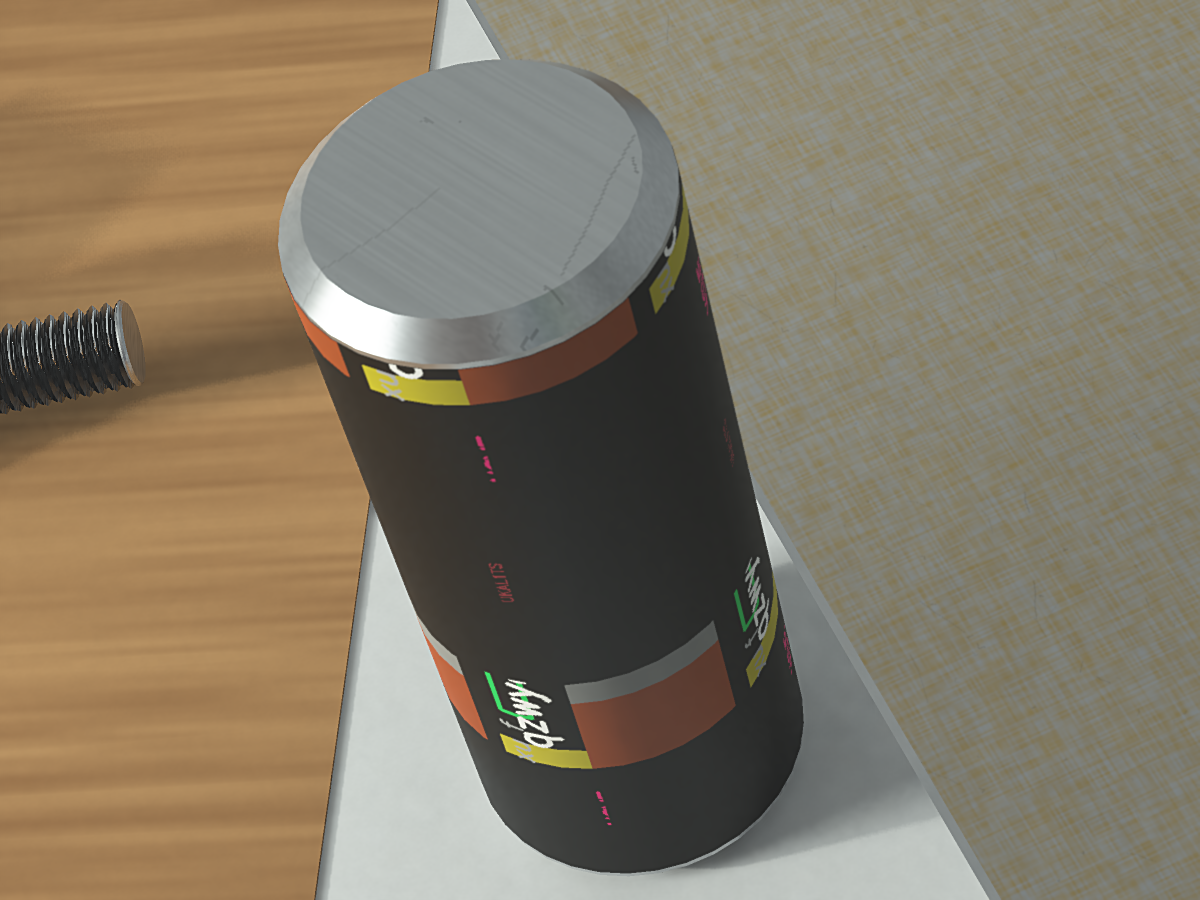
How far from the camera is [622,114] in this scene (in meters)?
0.406

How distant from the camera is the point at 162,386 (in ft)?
1.878

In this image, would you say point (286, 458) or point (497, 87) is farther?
point (286, 458)

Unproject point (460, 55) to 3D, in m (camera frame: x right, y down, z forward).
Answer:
(-0.027, -0.077, 0.613)

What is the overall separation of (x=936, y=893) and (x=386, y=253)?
147 mm

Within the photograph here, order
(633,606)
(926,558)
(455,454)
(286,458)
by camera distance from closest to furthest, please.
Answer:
1. (455,454)
2. (633,606)
3. (286,458)
4. (926,558)

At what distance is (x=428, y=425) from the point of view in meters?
0.402

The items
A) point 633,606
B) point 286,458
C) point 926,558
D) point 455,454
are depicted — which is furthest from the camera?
point 926,558

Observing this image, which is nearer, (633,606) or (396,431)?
(396,431)

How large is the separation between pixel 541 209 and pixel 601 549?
0.167 ft

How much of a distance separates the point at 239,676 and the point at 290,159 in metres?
0.120

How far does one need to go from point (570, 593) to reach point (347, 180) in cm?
6.5

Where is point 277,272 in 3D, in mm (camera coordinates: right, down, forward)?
(-60, -33, 585)

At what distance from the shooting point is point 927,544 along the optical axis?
1.692 metres

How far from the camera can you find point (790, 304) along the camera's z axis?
71.44 inches

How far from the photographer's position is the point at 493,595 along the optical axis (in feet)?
1.412

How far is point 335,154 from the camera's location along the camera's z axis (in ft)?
1.348

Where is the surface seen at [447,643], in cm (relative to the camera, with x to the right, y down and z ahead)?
(-2.2, 2.8, 45.1)

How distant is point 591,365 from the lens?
0.396 meters

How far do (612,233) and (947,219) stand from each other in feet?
4.784

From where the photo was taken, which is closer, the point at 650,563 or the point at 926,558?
the point at 650,563

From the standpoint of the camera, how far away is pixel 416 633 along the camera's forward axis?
528 millimetres

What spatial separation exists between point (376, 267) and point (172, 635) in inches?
6.17
